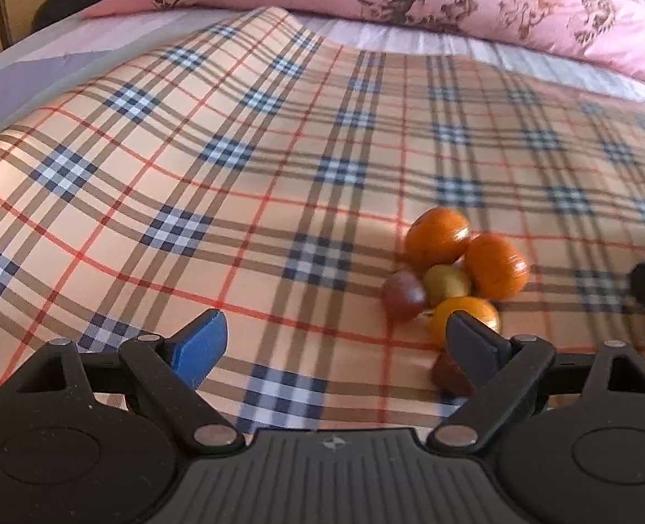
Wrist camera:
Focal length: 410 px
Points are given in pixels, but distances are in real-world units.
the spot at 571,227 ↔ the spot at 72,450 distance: 33.8 centimetres
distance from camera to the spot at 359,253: 27.2 centimetres
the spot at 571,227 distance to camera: 28.6 centimetres
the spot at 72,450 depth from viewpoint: 5.3 centimetres
